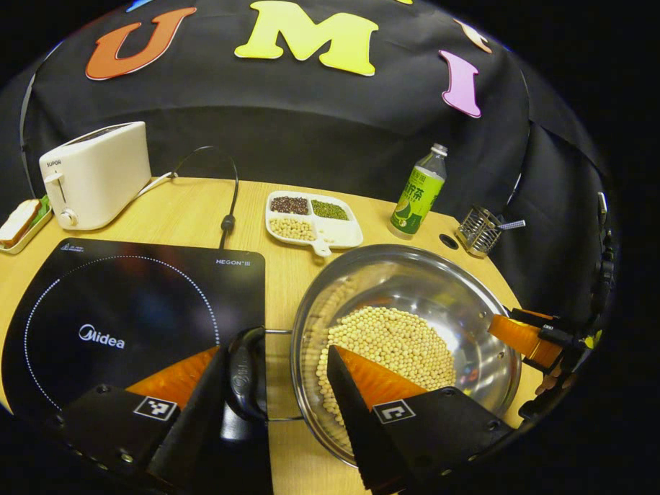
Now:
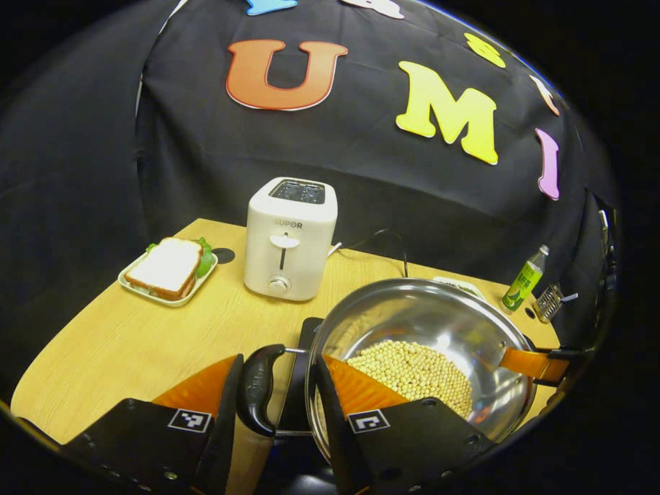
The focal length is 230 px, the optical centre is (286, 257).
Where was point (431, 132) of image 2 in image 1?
[277, 54]
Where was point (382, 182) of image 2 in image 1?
[219, 109]
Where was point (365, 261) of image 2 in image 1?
[196, 185]
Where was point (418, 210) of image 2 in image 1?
[268, 130]
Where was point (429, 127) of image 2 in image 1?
[276, 49]
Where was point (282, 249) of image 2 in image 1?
[58, 185]
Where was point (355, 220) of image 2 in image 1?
[197, 152]
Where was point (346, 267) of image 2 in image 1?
[163, 196]
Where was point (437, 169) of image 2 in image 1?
[289, 86]
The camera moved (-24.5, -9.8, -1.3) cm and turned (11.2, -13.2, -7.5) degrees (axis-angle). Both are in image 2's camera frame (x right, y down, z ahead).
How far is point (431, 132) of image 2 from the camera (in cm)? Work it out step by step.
Match in image 1: (277, 54)
Lens distortion: too large to triangulate
Depth ≈ 43.6 cm
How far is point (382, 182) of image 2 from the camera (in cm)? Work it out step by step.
Match in image 1: (219, 109)
Lens distortion: too large to triangulate
Depth ≈ 51.7 cm
